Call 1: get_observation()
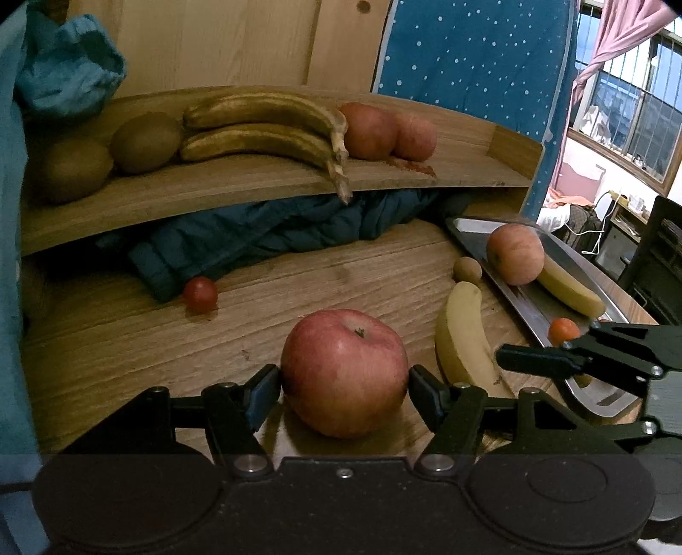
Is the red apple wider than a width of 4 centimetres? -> Yes
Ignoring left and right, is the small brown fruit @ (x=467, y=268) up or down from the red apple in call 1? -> Up
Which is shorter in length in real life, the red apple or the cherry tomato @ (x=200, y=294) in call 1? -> The cherry tomato
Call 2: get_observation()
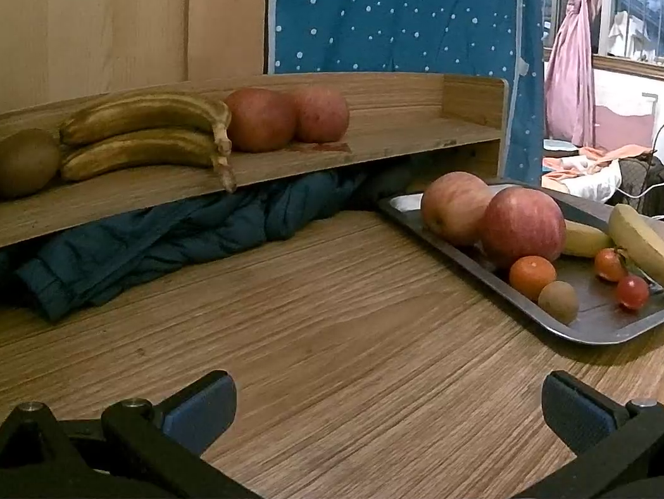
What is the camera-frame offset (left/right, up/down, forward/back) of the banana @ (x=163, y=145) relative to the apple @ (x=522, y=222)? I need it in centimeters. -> 28.2 centimetres left, 7.0 centimetres up, 3.5 centimetres forward
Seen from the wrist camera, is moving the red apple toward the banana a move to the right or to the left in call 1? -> Right
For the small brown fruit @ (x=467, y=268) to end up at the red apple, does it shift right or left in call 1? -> Left
